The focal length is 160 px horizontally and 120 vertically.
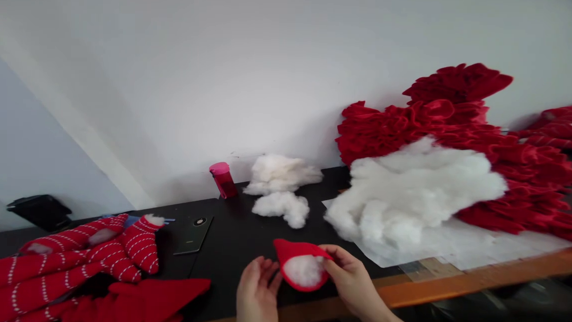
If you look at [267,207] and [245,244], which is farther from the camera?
[245,244]

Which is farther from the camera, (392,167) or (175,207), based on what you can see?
(175,207)

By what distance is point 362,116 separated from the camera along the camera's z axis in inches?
23.51

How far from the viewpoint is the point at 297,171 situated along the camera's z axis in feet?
2.096

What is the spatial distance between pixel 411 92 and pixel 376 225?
0.609 metres

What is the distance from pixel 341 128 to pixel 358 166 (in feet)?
0.923

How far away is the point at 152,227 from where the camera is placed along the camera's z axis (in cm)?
43.7

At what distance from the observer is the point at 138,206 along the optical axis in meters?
0.643

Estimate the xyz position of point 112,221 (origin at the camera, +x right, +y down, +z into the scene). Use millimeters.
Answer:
(-571, 264, 457)

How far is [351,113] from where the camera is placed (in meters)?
0.648

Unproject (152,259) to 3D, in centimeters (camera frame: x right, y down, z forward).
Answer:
(-32.8, 32.4, 35.0)

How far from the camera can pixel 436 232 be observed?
40.1 centimetres

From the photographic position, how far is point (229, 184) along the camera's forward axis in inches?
25.83

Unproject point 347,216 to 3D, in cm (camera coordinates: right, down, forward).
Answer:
(15.0, 18.6, 41.1)

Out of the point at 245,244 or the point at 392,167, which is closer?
the point at 392,167

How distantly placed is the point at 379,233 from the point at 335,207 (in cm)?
11.4

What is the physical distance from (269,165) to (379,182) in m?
0.337

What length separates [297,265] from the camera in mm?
249

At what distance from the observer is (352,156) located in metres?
0.659

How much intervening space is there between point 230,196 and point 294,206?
317mm

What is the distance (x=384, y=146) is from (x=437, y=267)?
374mm
